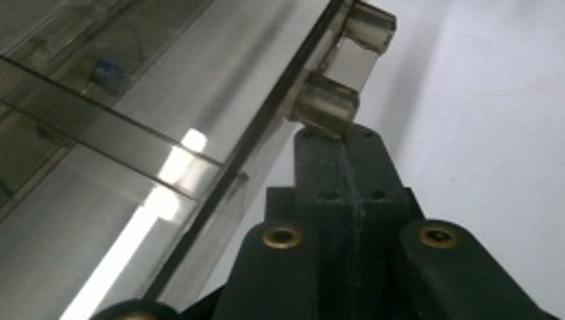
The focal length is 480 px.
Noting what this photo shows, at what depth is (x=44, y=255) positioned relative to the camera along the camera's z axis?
5.98 inches

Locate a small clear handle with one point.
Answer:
[339,70]

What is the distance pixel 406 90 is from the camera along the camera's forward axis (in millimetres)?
204

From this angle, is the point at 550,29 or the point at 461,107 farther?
the point at 550,29

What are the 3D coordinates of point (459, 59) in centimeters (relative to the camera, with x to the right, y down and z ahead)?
(8.3, -4.7, 21.8)

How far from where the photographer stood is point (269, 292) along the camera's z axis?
0.062m

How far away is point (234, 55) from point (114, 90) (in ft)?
0.172

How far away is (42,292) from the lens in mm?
146

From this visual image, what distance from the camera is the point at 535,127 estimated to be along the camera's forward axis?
0.200 meters

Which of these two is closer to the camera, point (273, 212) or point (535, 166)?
point (273, 212)

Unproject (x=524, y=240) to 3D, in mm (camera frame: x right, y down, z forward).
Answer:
(87, 29, 171)

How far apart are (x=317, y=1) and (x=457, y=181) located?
112mm

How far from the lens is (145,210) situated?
0.164 meters

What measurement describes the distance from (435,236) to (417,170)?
0.369 feet

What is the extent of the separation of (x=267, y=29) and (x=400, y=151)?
84mm

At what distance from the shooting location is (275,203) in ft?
0.290

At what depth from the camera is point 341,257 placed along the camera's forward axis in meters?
0.082

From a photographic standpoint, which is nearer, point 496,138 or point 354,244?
point 354,244
